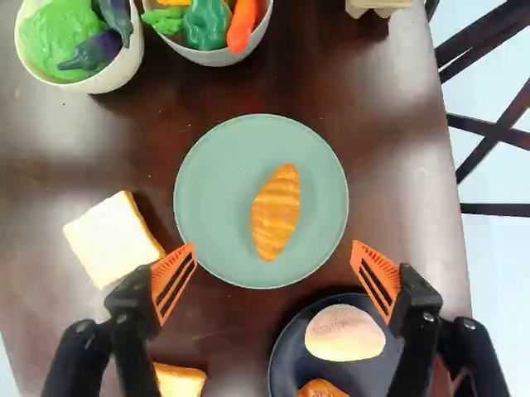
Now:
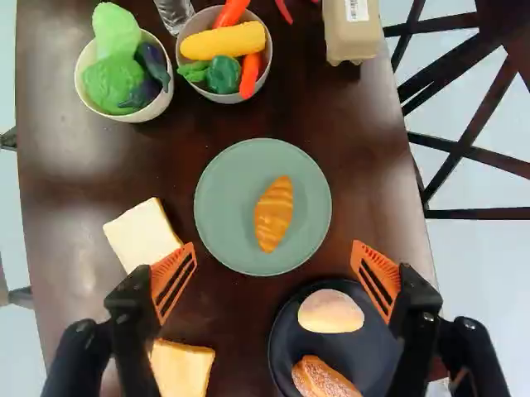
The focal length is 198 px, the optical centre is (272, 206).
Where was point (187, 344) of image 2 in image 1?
[173, 365]
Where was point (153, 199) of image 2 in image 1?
[123, 194]
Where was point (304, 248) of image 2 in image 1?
[313, 255]
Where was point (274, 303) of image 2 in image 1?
[275, 319]
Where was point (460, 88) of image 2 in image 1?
[480, 64]
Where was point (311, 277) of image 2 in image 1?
[321, 290]
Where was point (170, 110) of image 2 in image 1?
[140, 78]
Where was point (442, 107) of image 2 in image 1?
[460, 86]
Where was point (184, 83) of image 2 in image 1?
[155, 37]
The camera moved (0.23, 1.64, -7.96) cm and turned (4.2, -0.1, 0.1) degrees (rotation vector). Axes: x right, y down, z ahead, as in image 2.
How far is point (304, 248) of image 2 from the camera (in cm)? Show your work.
In image 1: (313, 255)
Lens distortion: small
Corrected for the turn = (313, 255) rotated by (-4.2, 0.1, -0.1) degrees = (314, 271)
Disparity in y = 271 − 248 = 23 px
Pixels from centre = 271 − 206 = 65 px
Depth = (focal length × move down − pixels from centre × move ahead) ÷ disparity = (198 × 1.64 − 65 × (-7.96)) ÷ 23 = (324.72 − (-517.4)) ÷ 23 = 842.12 ÷ 23 = 36.6 cm
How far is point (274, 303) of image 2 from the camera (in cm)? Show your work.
In image 1: (275, 319)
Lens distortion: small
Corrected for the turn = (275, 319) rotated by (-4.2, 0.1, -0.1) degrees = (276, 339)
Disparity in y = 339 − 303 = 36 px
Pixels from centre = 339 − 206 = 133 px
Depth = (focal length × move down − pixels from centre × move ahead) ÷ disparity = (198 × 1.64 − 133 × (-7.96)) ÷ 36 = (324.72 − (-1058.68)) ÷ 36 = 1383.4 ÷ 36 = 38.4 cm
